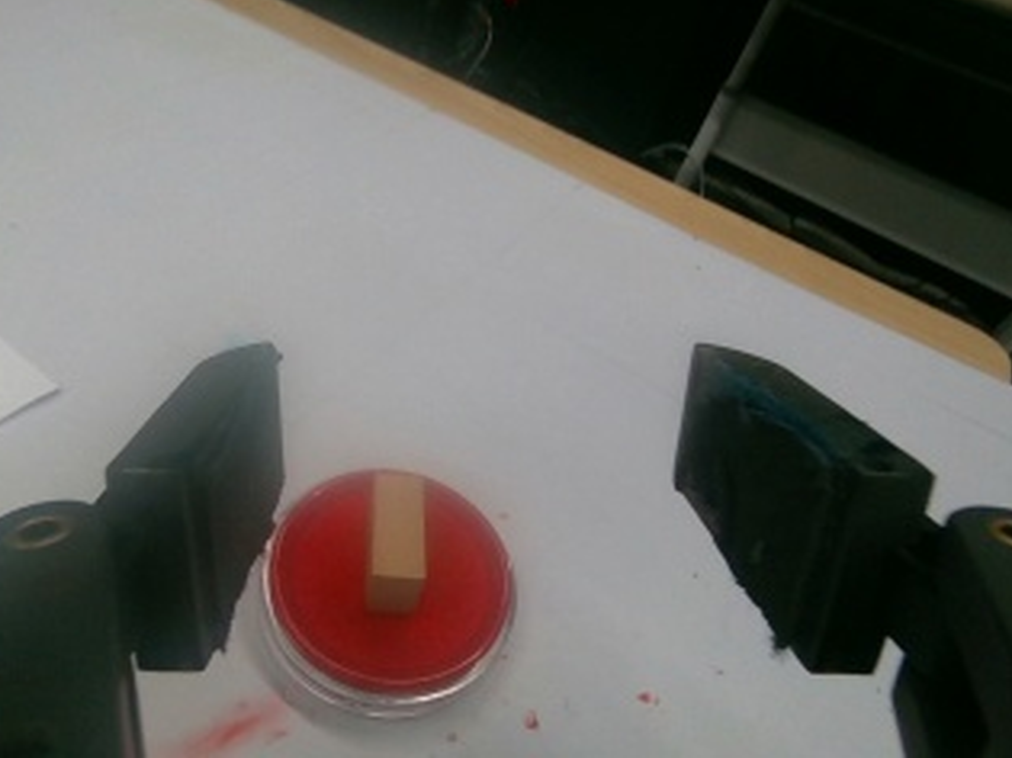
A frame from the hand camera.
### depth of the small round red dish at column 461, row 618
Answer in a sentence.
I'd estimate 20.9 cm.

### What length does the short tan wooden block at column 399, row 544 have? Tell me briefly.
4.0 cm, roughly.

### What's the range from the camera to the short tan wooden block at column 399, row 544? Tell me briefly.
About 19.7 cm from the camera.

